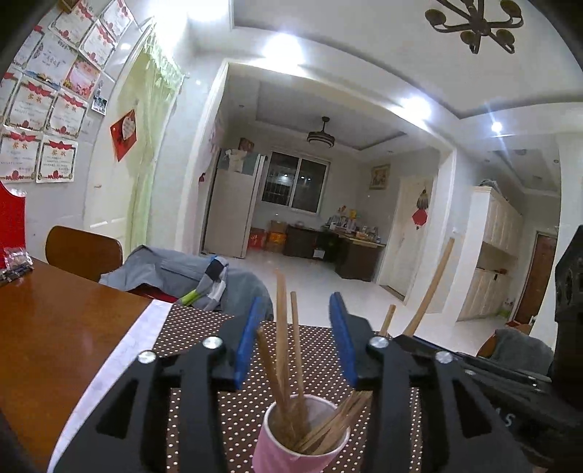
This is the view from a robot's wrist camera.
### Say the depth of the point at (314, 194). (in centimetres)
About 483.3 cm.

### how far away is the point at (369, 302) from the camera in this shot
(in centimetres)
About 283.5 cm.

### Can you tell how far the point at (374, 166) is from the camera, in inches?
About 176.1 in.

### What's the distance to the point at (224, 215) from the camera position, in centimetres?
About 340.9 cm.

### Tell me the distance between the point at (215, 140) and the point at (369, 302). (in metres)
About 3.006 m.

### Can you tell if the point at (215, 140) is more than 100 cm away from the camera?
Yep.

